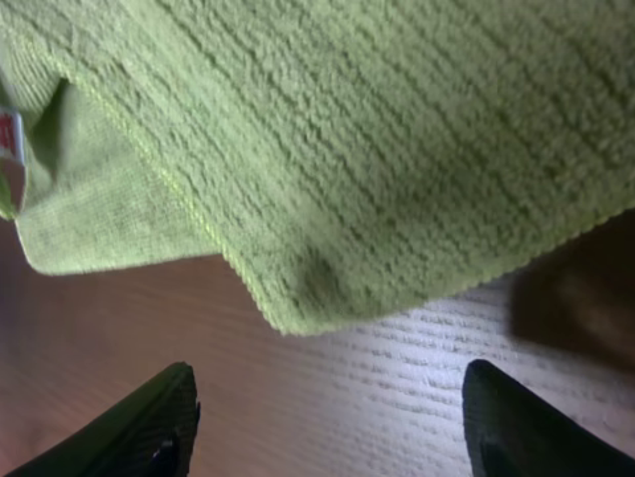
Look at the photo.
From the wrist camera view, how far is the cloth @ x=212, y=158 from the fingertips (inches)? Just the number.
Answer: 2.5
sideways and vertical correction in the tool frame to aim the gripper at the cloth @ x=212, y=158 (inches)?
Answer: 1.1 to the left, 1.7 up
